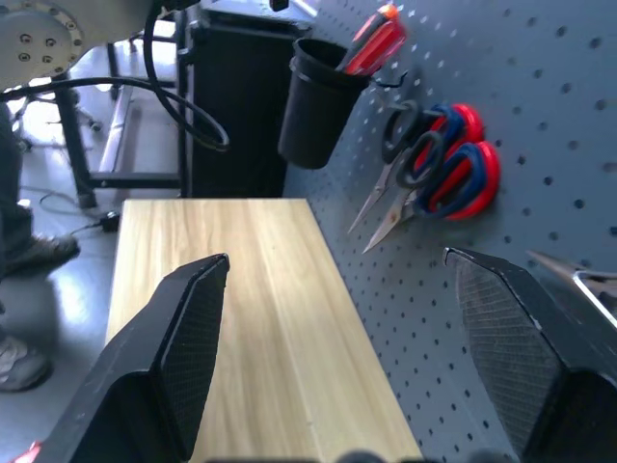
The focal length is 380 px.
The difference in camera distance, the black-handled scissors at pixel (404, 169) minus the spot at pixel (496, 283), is 22.6cm.
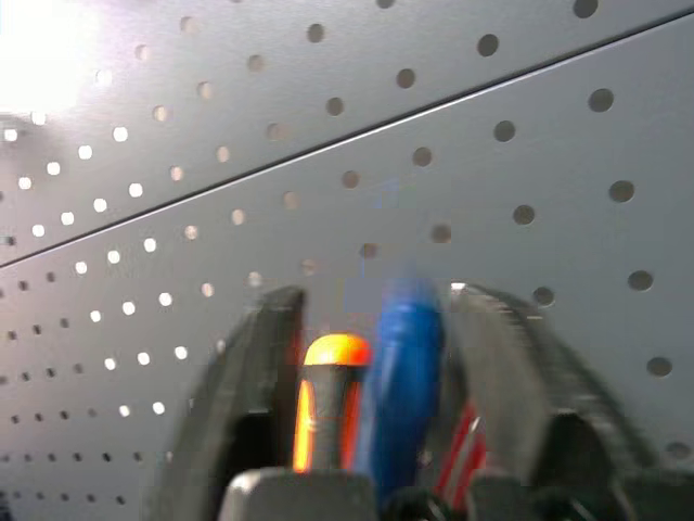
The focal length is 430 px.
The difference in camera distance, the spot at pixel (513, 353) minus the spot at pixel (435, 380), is -3.9cm.
